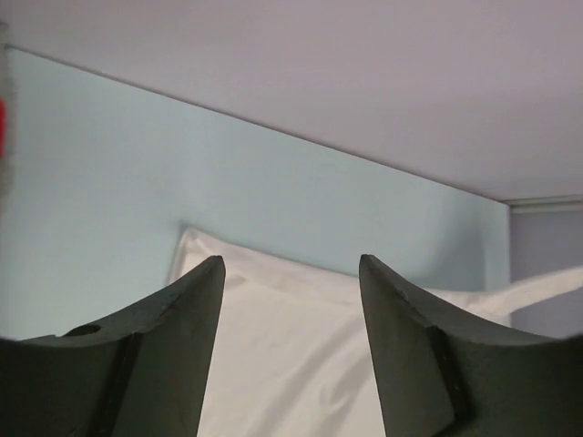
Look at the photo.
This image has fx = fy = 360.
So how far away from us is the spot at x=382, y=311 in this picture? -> Somewhere near 4.5 inches.
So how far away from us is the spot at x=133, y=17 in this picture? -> Somewhere near 7.1 inches.
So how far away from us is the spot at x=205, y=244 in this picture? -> Somewhere near 11.4 inches.
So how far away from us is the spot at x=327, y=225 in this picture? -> Somewhere near 15.3 inches.
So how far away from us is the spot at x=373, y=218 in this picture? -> Somewhere near 17.6 inches.
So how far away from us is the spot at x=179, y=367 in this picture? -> Somewhere near 3.7 inches.
